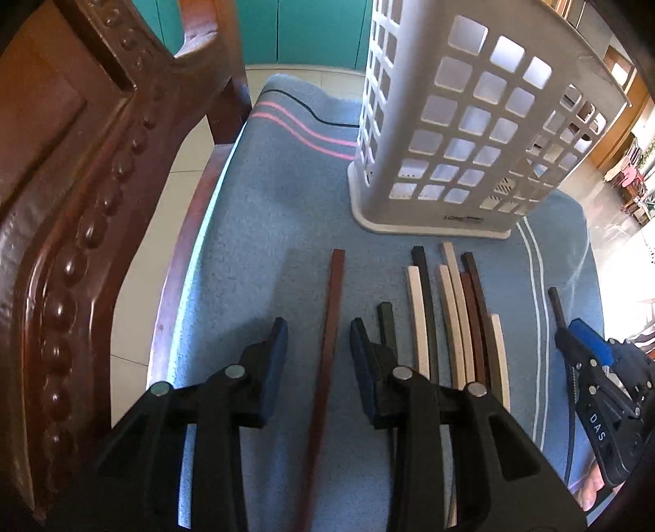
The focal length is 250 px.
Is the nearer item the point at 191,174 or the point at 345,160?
the point at 345,160

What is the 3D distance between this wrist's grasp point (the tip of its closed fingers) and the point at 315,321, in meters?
0.008

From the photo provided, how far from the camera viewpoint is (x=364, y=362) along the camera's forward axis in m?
0.09

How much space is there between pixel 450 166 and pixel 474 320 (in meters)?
0.09

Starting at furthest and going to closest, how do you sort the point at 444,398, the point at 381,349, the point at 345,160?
the point at 345,160 > the point at 381,349 > the point at 444,398

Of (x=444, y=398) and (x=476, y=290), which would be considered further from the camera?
(x=476, y=290)

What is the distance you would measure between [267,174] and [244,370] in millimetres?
105

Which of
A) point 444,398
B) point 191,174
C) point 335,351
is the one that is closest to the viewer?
point 444,398

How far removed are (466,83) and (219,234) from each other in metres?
0.12

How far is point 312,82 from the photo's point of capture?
1.03 metres

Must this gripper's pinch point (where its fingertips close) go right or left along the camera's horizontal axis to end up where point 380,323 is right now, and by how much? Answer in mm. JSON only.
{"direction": "right", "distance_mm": 34}

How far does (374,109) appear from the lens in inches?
3.90

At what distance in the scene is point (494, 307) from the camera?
13.3 cm

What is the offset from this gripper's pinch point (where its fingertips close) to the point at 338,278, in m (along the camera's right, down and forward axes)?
(0.012, -0.027, 0.004)

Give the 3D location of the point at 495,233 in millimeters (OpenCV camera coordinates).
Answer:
(134, -23, 154)

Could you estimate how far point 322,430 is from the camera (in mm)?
101

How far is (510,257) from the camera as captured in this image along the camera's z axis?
0.15 m

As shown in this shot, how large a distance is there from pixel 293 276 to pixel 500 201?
0.13m

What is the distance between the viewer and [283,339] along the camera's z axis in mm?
107

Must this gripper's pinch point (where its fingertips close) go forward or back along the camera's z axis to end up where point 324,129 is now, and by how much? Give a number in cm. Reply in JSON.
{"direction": "forward", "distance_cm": 5.1}

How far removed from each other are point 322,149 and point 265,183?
0.07m

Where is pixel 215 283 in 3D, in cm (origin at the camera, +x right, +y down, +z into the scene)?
(-4.6, 0.9, 10.6)

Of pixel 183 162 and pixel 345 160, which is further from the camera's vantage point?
pixel 183 162

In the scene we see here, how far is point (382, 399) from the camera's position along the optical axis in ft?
0.23

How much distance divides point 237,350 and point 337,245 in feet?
0.26

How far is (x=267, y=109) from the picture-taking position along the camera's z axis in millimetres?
148

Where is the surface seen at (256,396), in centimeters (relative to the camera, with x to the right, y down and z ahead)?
(-1.9, 4.2, 7.0)
